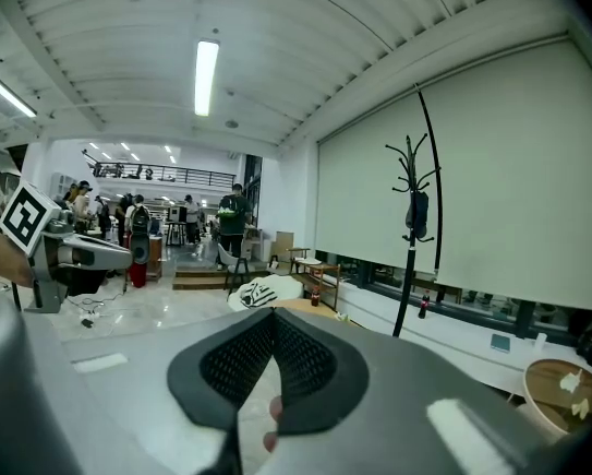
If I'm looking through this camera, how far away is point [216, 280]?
252.6 cm.
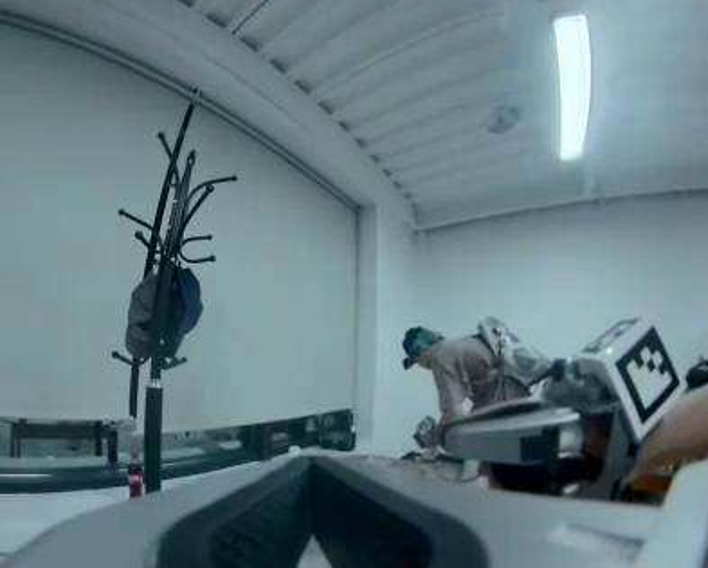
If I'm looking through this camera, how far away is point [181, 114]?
125.2 cm.
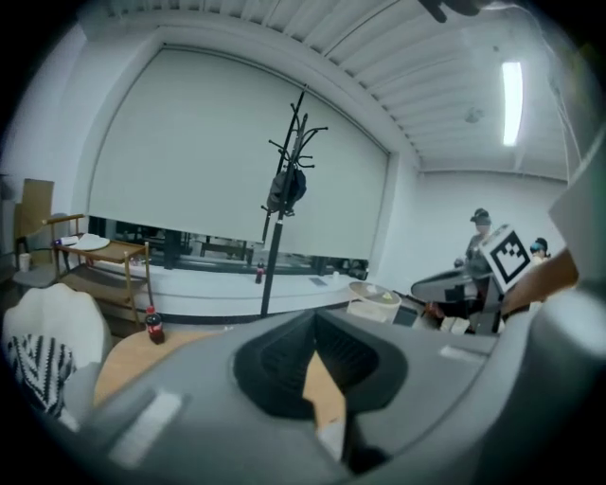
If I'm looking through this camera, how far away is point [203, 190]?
95.9 cm.
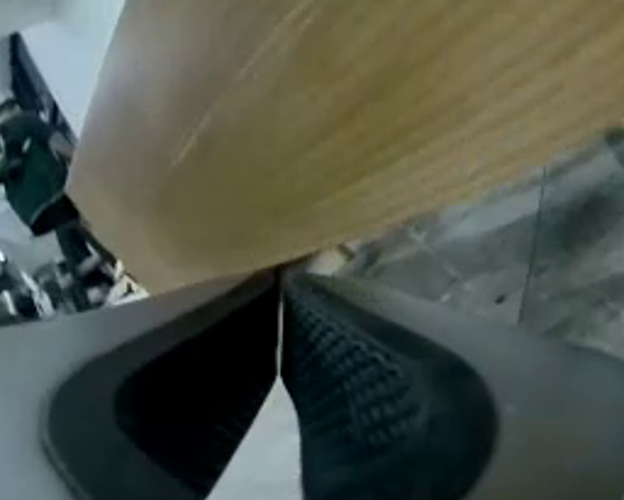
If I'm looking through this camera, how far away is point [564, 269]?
45.6 cm.
